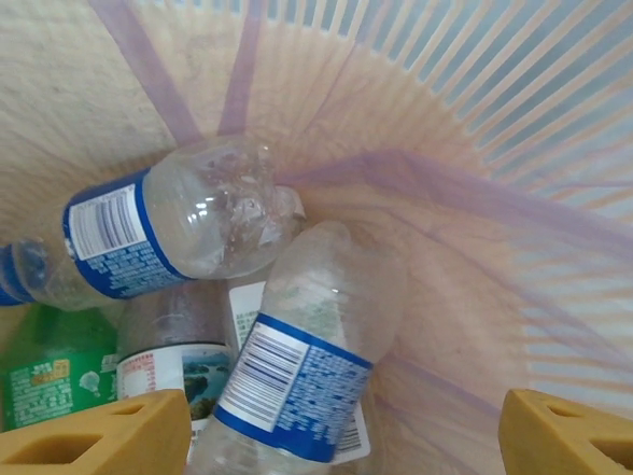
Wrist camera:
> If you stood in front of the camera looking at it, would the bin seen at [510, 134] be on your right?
No
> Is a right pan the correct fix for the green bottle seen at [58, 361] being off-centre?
No
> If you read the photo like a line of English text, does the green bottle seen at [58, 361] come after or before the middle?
Before
